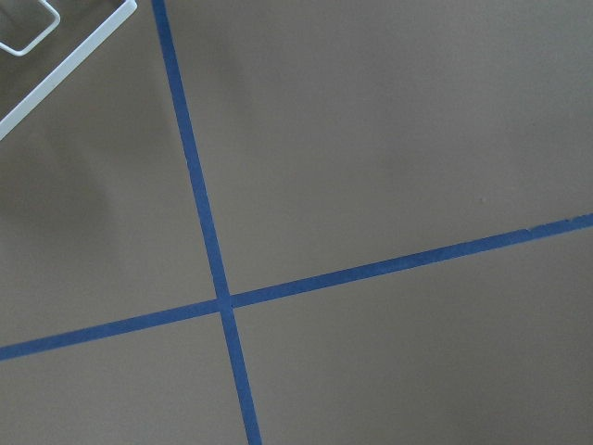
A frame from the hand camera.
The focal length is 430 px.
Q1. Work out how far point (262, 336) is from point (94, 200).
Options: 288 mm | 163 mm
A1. 163 mm

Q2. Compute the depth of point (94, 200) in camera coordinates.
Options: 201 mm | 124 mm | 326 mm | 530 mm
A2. 326 mm

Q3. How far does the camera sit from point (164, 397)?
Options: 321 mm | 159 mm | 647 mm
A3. 321 mm

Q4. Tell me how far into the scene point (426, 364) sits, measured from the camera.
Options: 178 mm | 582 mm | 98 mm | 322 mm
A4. 322 mm

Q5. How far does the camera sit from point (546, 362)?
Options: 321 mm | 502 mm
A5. 321 mm

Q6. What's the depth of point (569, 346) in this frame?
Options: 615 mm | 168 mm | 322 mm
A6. 322 mm

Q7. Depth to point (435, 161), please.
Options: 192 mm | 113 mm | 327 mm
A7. 327 mm

